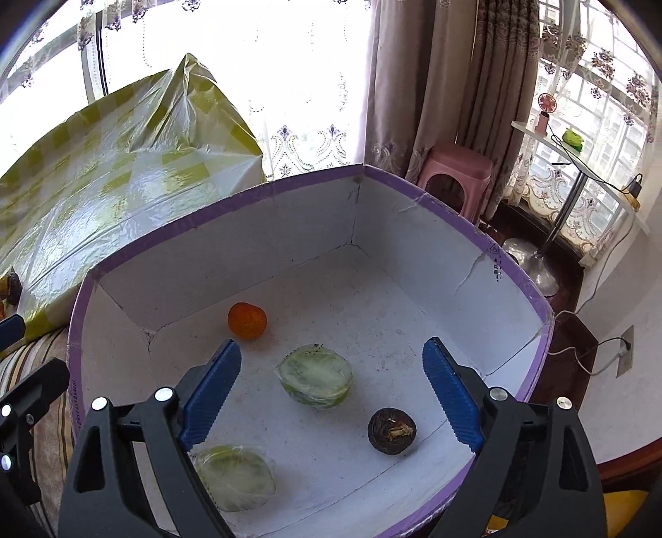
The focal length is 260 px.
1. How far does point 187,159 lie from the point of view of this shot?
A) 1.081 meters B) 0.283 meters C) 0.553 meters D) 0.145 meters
B
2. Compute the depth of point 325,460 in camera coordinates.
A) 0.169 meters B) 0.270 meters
A
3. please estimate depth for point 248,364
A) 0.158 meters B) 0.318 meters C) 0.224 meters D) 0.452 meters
C
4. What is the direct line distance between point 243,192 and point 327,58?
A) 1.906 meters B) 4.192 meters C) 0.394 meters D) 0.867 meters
D
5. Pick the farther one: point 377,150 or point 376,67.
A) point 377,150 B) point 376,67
A
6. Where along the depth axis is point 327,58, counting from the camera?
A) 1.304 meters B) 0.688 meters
B
